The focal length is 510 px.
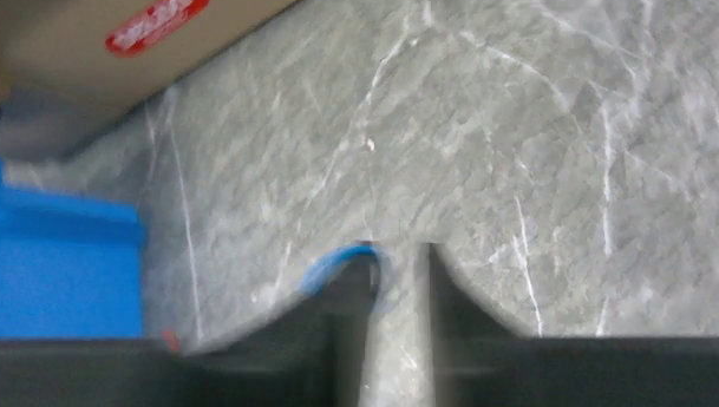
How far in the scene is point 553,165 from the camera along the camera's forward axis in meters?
0.274

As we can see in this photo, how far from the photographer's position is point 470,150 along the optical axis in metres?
0.298

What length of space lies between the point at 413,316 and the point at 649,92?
18.1 cm

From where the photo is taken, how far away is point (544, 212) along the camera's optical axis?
0.273 meters

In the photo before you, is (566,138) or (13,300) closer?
(566,138)

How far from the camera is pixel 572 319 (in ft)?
0.852

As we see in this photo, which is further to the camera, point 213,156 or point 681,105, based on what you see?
point 213,156

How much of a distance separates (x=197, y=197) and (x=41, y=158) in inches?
6.17

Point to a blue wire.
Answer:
(346, 257)

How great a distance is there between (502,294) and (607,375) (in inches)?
10.19

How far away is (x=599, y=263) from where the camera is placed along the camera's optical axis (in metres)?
0.257

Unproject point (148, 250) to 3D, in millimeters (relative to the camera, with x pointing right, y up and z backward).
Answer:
(-157, -35, -404)

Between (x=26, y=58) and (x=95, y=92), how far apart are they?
5.6 centimetres

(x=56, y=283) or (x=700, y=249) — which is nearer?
(x=700, y=249)

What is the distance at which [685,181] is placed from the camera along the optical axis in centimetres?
24.2

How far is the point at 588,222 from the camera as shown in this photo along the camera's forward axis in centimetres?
26.2

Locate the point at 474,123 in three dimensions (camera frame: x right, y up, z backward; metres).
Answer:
(0.069, 0.048, -0.299)

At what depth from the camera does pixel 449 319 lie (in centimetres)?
8.7
